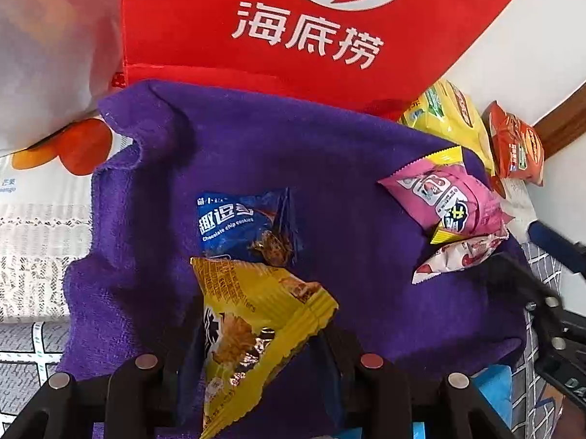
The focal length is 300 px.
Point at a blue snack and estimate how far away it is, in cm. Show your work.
Pixel: (253, 227)
Endpoints: (199, 232), (293, 227)
Size in the image = √((293 − 199)² + (232 − 227)²) = 94 px
Real size ≈ 5.6 cm
Distance from the camera = focal length × real size ÷ size in the image = 300 × 5.6 ÷ 94 = 17.9 cm
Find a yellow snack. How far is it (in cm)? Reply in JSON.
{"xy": [261, 313], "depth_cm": 9.4}
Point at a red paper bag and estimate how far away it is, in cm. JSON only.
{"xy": [348, 0], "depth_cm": 12.7}
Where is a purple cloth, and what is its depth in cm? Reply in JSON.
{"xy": [199, 140], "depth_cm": 19.9}
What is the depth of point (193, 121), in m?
0.19
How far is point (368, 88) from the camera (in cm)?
19.1
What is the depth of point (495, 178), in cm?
32.6
